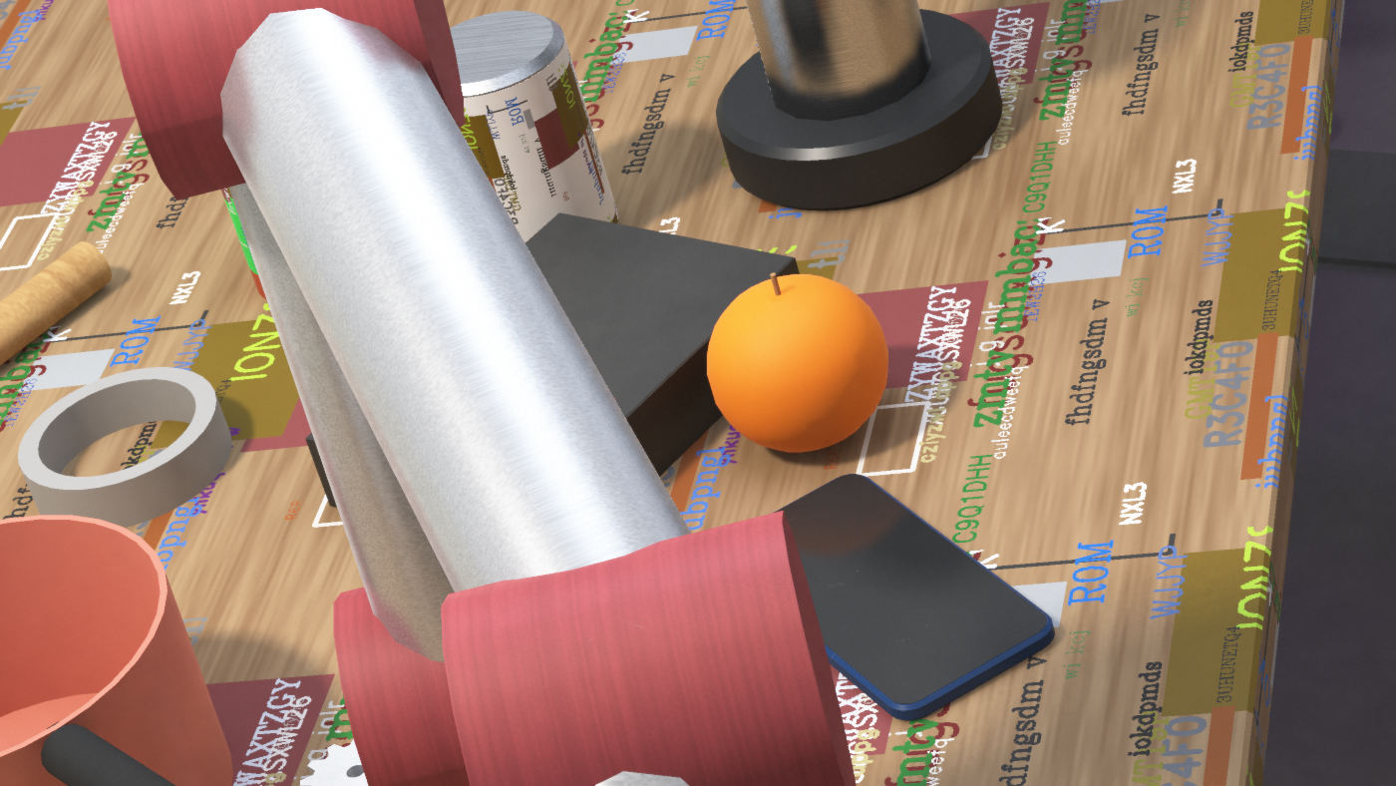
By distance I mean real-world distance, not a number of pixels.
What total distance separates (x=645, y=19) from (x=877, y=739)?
644mm

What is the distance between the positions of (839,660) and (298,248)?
458 mm

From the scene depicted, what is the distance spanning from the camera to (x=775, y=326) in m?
1.712

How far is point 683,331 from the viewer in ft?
5.849

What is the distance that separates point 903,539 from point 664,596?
0.611 metres

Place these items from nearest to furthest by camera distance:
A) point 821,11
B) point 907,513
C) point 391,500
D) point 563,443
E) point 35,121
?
point 563,443 → point 391,500 → point 907,513 → point 821,11 → point 35,121

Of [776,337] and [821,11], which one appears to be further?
[821,11]

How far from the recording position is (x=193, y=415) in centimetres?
188.9

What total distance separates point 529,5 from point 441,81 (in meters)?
0.892

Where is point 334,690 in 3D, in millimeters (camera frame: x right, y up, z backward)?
(-152, -125, -1692)

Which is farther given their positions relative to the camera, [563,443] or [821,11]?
[821,11]

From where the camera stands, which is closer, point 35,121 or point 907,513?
point 907,513

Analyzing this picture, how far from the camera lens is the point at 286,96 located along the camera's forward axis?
1.241 metres

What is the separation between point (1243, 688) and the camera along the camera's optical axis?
1.547 meters

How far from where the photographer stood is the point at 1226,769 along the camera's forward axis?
151.1cm

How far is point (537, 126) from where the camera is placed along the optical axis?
6.179 feet

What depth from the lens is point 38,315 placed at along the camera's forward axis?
1.986m

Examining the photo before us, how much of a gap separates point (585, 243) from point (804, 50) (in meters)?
0.140

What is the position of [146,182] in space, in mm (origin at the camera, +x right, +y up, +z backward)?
(-288, 110, -2108)

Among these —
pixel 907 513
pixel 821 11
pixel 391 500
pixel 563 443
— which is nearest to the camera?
pixel 563 443

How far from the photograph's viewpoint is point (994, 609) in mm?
1613

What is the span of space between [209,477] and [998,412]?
0.370m

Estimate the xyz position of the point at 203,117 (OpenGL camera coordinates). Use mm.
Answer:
(-155, 87, -1271)
